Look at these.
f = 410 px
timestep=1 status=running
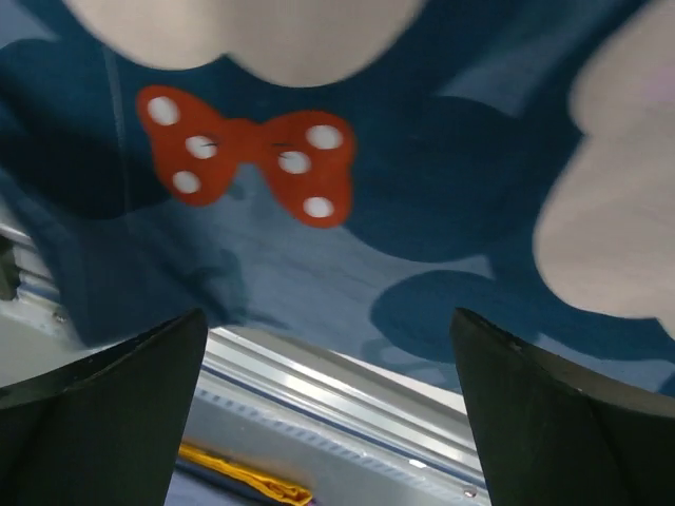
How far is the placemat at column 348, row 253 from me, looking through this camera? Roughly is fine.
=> approx. 17 centimeters
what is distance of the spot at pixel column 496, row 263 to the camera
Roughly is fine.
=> approx. 15 centimeters
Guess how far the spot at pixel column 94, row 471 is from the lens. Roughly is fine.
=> approx. 8 centimeters
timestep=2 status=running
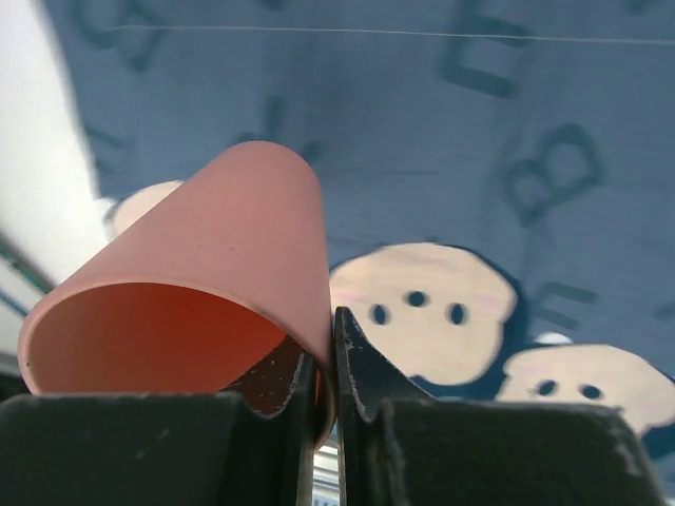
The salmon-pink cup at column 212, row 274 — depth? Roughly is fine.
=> approx. 10 centimeters
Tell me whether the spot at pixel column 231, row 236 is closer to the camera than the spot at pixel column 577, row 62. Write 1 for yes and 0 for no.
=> 1
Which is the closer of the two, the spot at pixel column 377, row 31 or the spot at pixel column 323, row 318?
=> the spot at pixel column 323, row 318
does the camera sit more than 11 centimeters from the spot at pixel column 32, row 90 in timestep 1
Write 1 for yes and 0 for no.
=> 1
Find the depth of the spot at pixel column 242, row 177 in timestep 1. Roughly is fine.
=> approx. 15 centimeters
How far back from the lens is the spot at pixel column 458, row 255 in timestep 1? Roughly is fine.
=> approx. 15 centimeters
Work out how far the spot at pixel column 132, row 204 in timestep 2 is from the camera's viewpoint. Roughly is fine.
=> approx. 31 centimeters
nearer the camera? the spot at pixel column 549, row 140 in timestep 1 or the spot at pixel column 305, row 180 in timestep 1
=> the spot at pixel column 549, row 140 in timestep 1
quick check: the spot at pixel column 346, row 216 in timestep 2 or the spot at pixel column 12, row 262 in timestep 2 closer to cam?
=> the spot at pixel column 346, row 216 in timestep 2
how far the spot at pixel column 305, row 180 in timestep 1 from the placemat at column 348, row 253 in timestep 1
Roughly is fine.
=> approx. 4 centimeters
